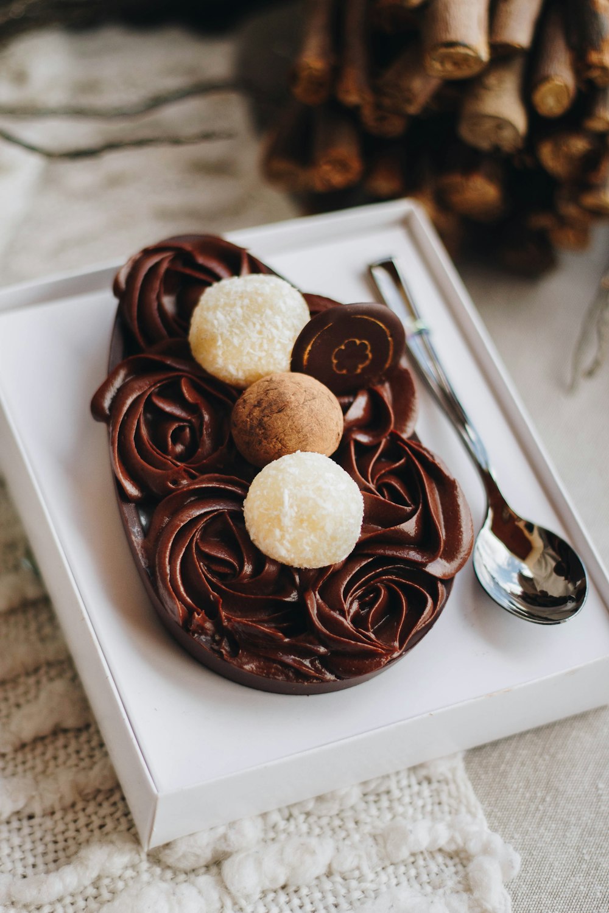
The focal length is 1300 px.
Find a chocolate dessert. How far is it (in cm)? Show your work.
Pixel: (215, 487)
Edges: (124, 268), (383, 666)
Size in pixels = sqrt((383 - 124)**2 + (666 - 268)**2) = 475 px
Actual size ~ 12.3 cm
Distance = focal length * actual size / size in pixels = 1300 * 12.3 / 475 = 33.7 cm
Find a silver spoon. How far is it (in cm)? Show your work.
Pixel: (503, 532)
Edges: (380, 261), (555, 622)
Size in pixels = sqrt((555 - 380)**2 + (622 - 261)**2) = 401 px
Actual size ~ 11.1 cm
Distance = focal length * actual size / size in pixels = 1300 * 11.1 / 401 = 36.0 cm
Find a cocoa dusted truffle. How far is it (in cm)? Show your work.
Pixel: (286, 418)
Edges: (231, 426), (341, 410)
Size in pixels = sqrt((341 - 231)**2 + (426 - 410)**2) = 111 px
Actual size ~ 2.9 cm
Distance = focal length * actual size / size in pixels = 1300 * 2.9 / 111 = 34.0 cm
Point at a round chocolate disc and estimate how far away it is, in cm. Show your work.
Pixel: (349, 346)
Edges: (292, 361), (404, 332)
Size in pixels = sqrt((404 - 292)**2 + (361 - 332)**2) = 116 px
Actual size ~ 3.1 cm
Distance = focal length * actual size / size in pixels = 1300 * 3.1 / 116 = 34.7 cm
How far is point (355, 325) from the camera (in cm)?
34.9
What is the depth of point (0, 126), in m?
0.505
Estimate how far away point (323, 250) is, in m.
0.414
